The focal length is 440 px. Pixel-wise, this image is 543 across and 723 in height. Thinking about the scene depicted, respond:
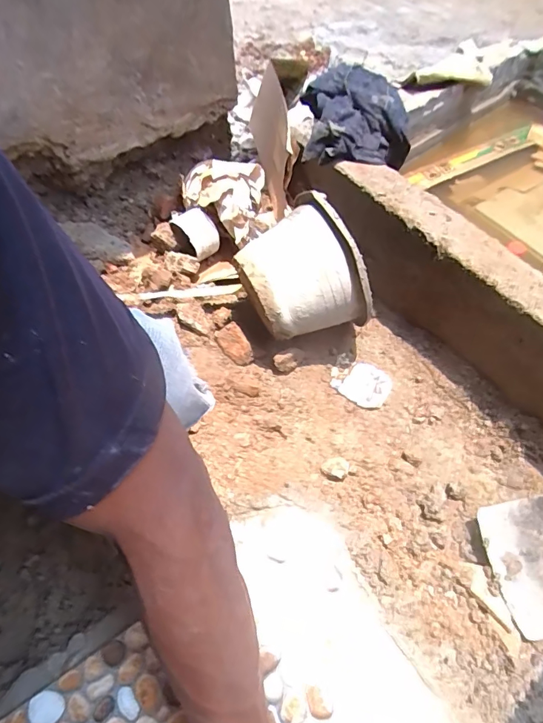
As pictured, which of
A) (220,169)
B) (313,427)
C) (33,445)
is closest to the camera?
(33,445)

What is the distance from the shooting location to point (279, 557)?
51.1 cm

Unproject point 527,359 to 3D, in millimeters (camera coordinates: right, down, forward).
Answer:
(365, -2, 621)

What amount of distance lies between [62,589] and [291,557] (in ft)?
0.858

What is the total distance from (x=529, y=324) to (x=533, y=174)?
1.923 feet

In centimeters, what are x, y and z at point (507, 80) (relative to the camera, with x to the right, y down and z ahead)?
(58.4, -69.7, 107.9)

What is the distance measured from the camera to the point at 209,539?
0.256 m

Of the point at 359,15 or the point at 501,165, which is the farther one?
the point at 359,15

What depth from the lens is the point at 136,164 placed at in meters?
0.860

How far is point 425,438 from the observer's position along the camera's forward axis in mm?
693

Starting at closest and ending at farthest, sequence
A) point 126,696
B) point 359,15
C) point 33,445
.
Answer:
point 33,445 < point 126,696 < point 359,15

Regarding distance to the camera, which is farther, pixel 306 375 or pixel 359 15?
pixel 359 15

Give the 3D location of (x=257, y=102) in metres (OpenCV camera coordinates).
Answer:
(-0.029, -0.559, 0.939)

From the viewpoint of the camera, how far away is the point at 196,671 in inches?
9.93

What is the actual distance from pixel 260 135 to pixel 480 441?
0.749m

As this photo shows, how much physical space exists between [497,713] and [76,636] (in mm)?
456

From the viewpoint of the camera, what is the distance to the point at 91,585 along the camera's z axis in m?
0.497

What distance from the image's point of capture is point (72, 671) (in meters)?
0.443

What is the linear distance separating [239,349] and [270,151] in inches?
17.70

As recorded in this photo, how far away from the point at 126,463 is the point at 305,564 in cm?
37.2

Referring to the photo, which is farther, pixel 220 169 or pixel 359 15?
pixel 359 15

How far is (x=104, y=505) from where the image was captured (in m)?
0.211

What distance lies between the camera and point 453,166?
3.056ft
